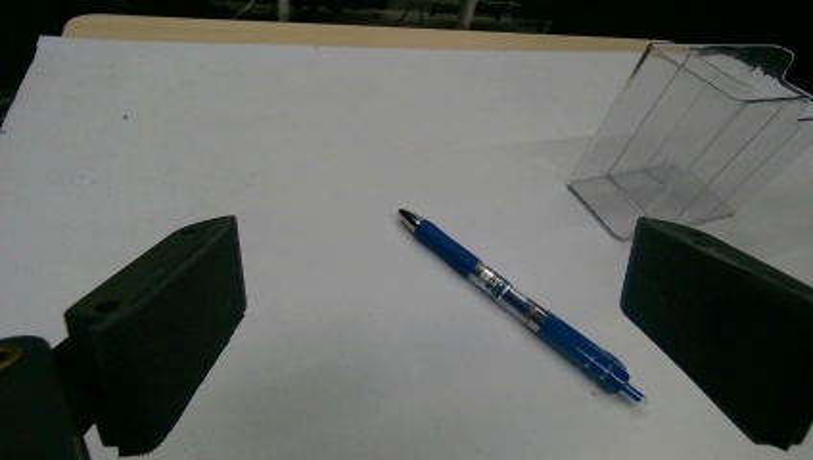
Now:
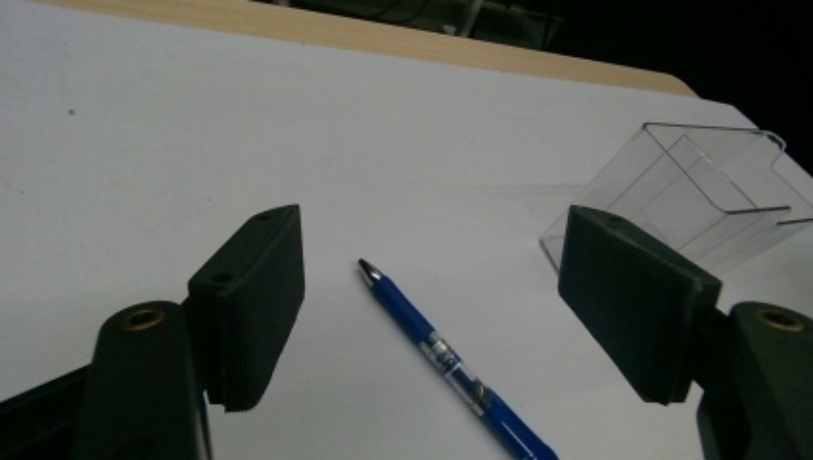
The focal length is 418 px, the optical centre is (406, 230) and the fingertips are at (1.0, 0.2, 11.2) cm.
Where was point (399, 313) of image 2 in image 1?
[444, 251]
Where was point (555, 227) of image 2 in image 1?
[576, 172]
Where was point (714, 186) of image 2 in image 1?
[733, 87]
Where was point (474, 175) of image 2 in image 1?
[492, 136]
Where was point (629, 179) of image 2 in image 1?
[646, 107]
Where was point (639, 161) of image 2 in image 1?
[654, 84]
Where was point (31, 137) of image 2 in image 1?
[95, 139]
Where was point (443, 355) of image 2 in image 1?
[492, 281]
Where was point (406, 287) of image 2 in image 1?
[447, 229]
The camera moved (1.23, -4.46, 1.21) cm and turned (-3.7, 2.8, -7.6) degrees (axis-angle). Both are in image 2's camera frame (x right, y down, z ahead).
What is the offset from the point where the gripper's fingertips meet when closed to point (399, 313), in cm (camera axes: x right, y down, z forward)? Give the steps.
Same point in image 1: (444, 251)
Lens distortion: small
Without the rotation = (444, 251) rotated by (3.7, -2.8, 7.6) degrees = (422, 228)
Shift in y = 228 - 313 = -85 px
Pixels from centre = 228 - 230 = -2 px
Depth = (focal length * move down - pixels from centre * move ahead) / shift = (418 * (-4.46) - (-2) * 1.21) / (-85) = (-1864.28 - (-2.42)) / (-85) = -1861.86 / (-85) = 21.9 cm
Right of the camera = (x - centre x) * depth / focal length = (399 - 406) * 21.9 / 418 = -0.4 cm
Down from the camera = (y - centre y) * depth / focal length = (313 - 230) * 21.9 / 418 = 4.3 cm
From the fingertips = (right, down, depth) - fingertips = (-0.4, 4.3, 21.9) - (1.0, 0.2, 11.2) = (-1.4, 4.1, 10.7) cm
Would closing now pinch that exact spot? no
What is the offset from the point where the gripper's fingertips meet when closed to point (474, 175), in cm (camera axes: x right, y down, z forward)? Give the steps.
Same point in image 1: (492, 136)
Lens distortion: small
Without the rotation = (492, 136) rotated by (3.7, -2.8, 7.6) degrees = (486, 119)
Shift in y = 119 - 175 = -56 px
Pixels from centre = 119 - 230 = -111 px
Depth = (focal length * move down - pixels from centre * move ahead) / shift = (418 * (-4.46) - (-111) * 1.21) / (-56) = (-1864.28 - (-134.31)) / (-56) = -1729.97 / (-56) = 30.9 cm
Right of the camera = (x - centre x) * depth / focal length = (474 - 406) * 30.9 / 418 = 5.0 cm
Down from the camera = (y - centre y) * depth / focal length = (175 - 230) * 30.9 / 418 = -4.1 cm
From the fingertips = (right, down, depth) - fingertips = (5.0, -4.1, 30.9) - (1.0, 0.2, 11.2) = (4.0, -4.3, 19.7) cm
Would closing now pinch that exact spot? no
